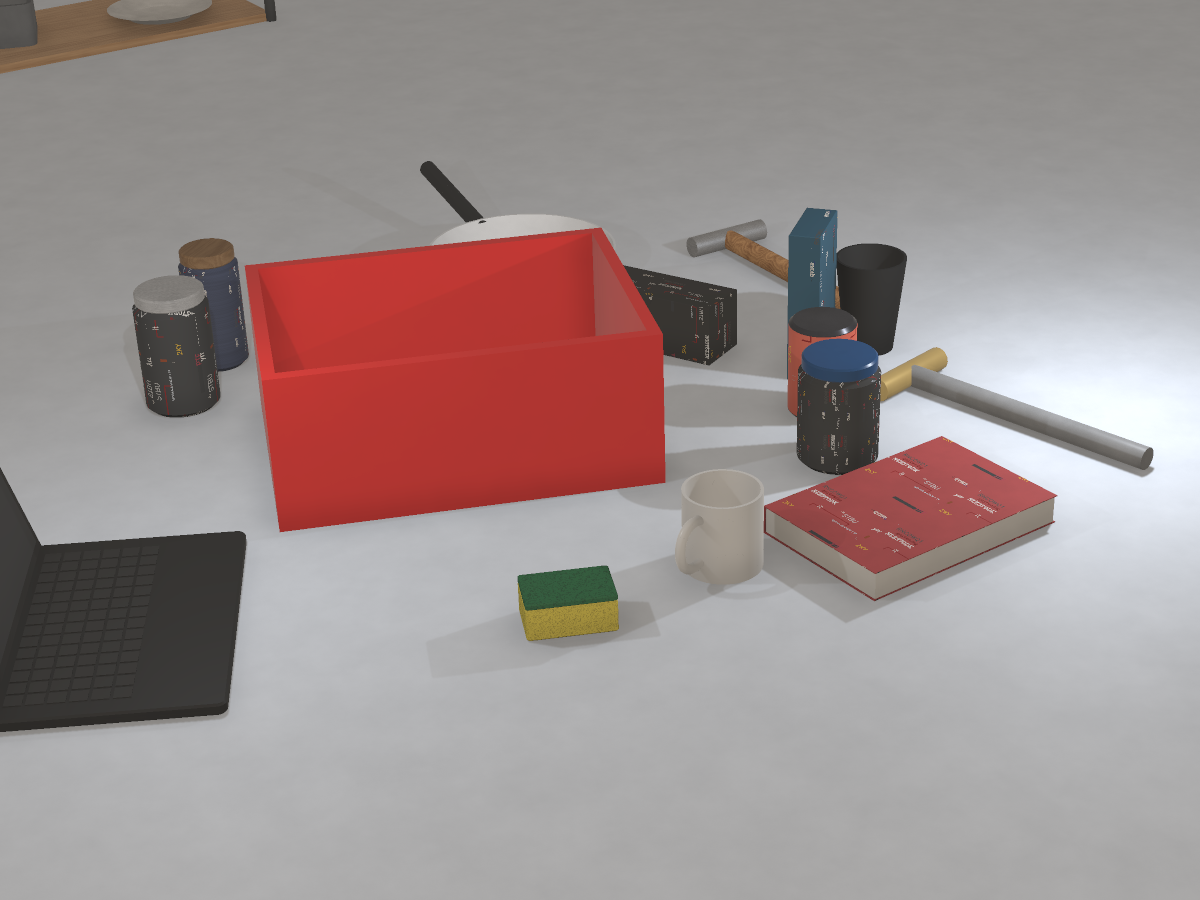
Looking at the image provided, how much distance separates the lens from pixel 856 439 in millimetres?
2125

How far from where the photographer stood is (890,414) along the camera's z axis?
2267mm

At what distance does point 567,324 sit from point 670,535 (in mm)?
399

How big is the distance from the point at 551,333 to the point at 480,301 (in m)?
0.09

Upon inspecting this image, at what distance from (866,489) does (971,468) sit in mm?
117

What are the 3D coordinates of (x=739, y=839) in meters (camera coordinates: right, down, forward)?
(0.110, 0.307, 1.623)

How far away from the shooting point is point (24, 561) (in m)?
1.98

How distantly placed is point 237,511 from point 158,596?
0.19m

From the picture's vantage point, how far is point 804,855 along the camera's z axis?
1.60m

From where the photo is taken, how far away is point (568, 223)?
106.21 inches

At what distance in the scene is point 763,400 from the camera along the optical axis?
90.82 inches

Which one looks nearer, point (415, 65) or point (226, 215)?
point (226, 215)

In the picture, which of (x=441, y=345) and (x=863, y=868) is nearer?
(x=863, y=868)

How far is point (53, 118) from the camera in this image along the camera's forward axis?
3270mm

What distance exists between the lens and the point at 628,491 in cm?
213.0

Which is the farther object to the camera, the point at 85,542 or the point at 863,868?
the point at 85,542

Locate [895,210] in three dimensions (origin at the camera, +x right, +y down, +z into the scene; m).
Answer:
(0.403, -0.326, 2.807)
